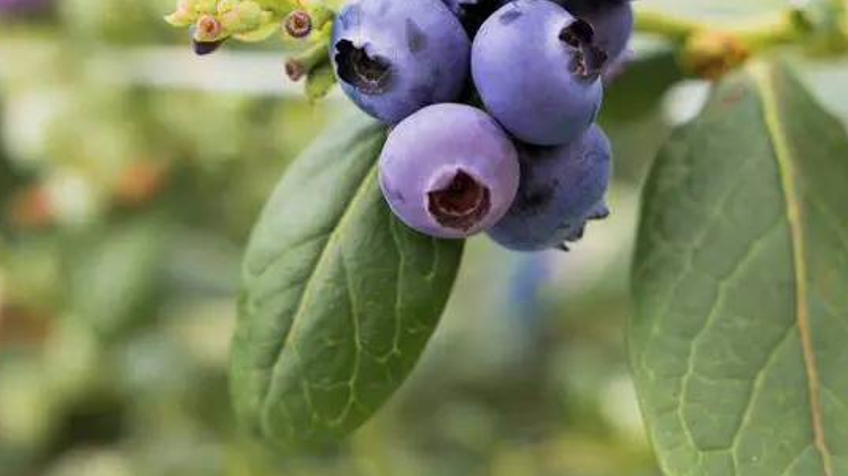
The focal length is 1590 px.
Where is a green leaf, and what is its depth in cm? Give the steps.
Location: (334, 294)
Endpoints: (299, 446), (369, 119)
Size in pixels = √((369 − 299)² + (446 − 119)²) = 334 px
Physical size ≈ 3.9 cm
Depth = focal length × physical size / size in pixels = 1590 × 3.9 / 334 = 18.6 cm
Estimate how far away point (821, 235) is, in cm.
19.5
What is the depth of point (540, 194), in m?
0.17
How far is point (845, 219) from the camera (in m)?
0.20
